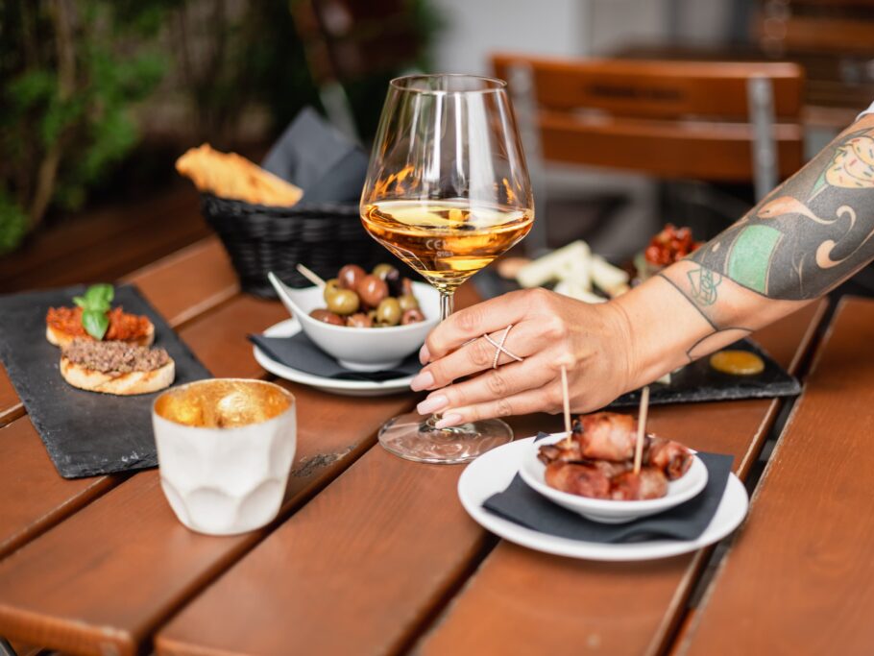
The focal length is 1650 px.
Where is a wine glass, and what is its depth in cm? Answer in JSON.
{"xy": [446, 213], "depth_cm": 94.8}
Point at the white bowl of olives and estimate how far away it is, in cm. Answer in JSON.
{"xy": [364, 316], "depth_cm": 107.9}
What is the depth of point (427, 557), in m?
0.857
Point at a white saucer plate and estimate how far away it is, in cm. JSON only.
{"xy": [506, 469], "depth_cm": 92.2}
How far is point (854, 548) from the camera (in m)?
0.872
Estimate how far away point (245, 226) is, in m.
1.232
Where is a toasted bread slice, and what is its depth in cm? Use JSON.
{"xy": [235, 178], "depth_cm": 128.0}
